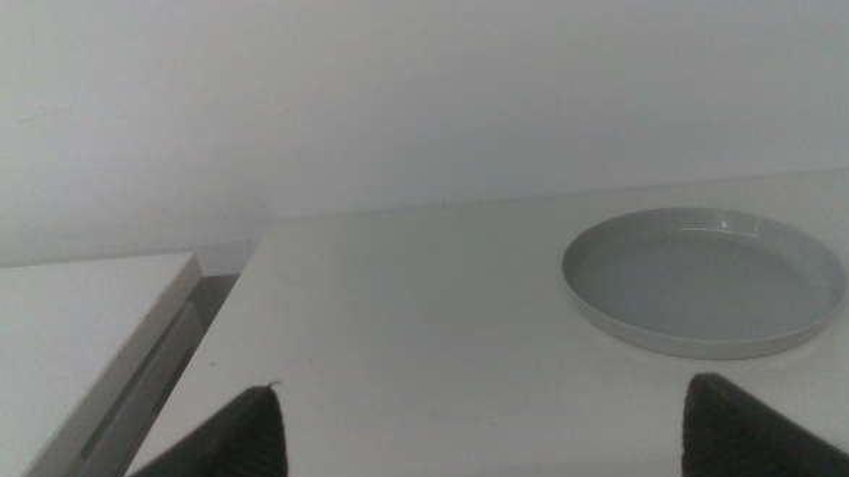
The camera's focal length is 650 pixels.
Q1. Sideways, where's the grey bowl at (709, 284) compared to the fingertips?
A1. 17.8 cm to the right

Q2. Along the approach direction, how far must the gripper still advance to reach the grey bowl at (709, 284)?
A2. about 34.4 cm

